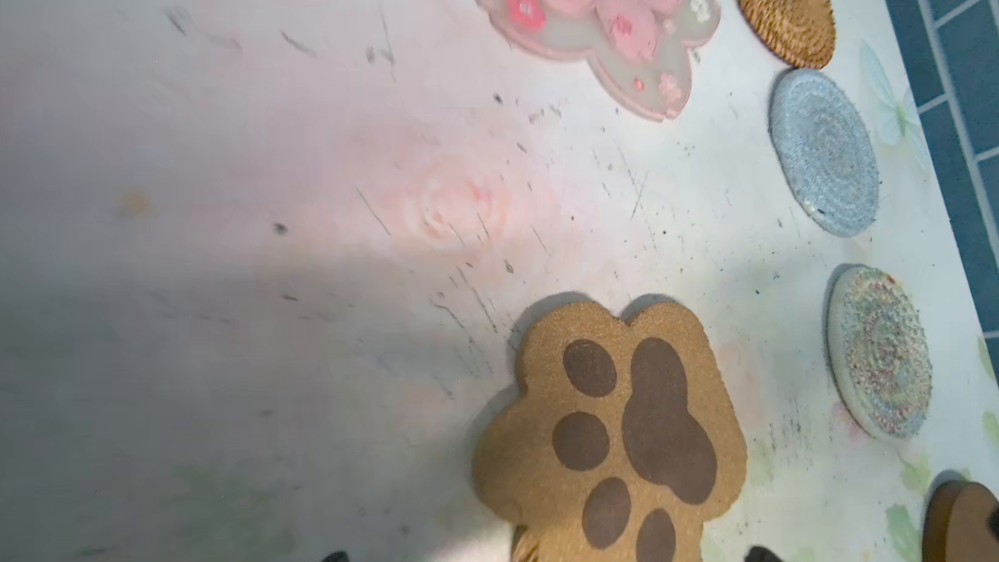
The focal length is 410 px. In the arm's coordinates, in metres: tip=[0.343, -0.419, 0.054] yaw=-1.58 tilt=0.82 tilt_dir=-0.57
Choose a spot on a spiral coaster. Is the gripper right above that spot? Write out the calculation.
Spiral coaster: pixel (879, 353)
Going straight down, the gripper lands at: (481, 513)
Offset right in the picture ≈ 0.253 m
Offset up in the picture ≈ 0.061 m
Picture right, in the arm's axes = (cos(yaw), sin(yaw)) = (cos(-1.58), sin(-1.58)) = (-0.009, -1.000)
Picture up, in the arm's axes = (-sin(yaw), cos(yaw)) = (1.000, -0.009)
Move = offset right × picture right + offset up × picture up = 0.253 × (-0.009, -1.000) + 0.061 × (1.000, -0.009) = (0.059, -0.254) m
Target = tip + move = (0.343, -0.419) + (0.059, -0.254) = (0.402, -0.673) m
Length of the move = √(0.059² + (-0.254)²) = 0.261 m
Lined up (within 0.02 m)? 0.261 ≥ 0.02, so no
